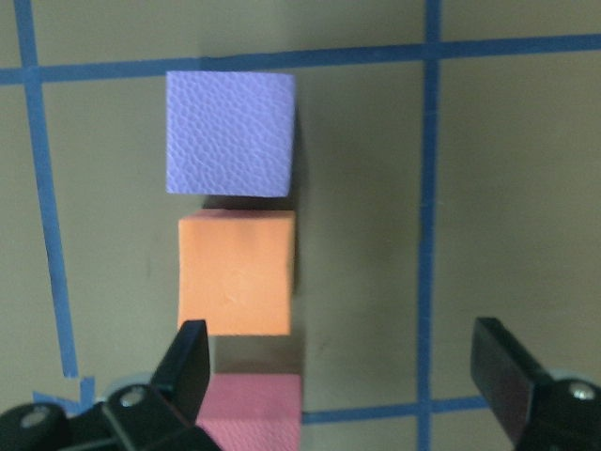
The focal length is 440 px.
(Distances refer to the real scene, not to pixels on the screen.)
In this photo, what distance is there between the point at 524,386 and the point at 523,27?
0.752 feet

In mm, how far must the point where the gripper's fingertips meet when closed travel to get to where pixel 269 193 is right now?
69

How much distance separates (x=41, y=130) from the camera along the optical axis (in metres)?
0.259

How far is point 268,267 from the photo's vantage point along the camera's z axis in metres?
0.216

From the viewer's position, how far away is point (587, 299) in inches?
11.28

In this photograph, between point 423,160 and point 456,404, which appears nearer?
point 423,160

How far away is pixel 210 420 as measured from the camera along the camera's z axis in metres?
0.242

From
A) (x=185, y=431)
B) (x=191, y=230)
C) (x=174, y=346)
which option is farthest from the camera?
(x=191, y=230)

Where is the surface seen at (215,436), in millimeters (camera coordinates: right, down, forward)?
(-51, 116, 240)

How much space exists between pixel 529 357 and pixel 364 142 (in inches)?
6.81

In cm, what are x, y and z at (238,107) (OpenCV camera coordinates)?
(-3.0, -5.0, 18.8)

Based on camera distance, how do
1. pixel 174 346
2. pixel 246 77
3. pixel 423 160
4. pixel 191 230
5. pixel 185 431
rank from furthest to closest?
pixel 423 160 → pixel 191 230 → pixel 246 77 → pixel 174 346 → pixel 185 431

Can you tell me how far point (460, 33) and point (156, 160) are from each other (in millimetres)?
196

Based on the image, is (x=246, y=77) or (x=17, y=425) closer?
(x=17, y=425)

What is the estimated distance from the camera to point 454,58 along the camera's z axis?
261 mm

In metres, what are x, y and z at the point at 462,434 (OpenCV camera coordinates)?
(0.105, 0.143, 0.298)

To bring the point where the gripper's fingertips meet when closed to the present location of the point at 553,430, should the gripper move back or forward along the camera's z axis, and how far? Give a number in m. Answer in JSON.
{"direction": "back", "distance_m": 0.078}

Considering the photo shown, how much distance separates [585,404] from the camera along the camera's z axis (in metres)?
0.094

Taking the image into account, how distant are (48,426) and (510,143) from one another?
268 millimetres

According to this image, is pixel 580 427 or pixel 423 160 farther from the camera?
pixel 423 160

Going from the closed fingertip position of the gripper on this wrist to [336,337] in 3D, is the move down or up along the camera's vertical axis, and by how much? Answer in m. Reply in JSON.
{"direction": "down", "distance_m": 0.035}

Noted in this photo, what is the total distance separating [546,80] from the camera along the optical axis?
0.864 ft

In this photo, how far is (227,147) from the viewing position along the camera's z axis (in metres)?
0.191

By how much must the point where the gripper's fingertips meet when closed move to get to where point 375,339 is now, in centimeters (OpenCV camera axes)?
(3.2, 3.6, 12.6)

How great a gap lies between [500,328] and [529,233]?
0.167 metres

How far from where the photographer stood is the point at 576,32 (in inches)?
10.24

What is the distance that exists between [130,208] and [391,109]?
16.8 cm
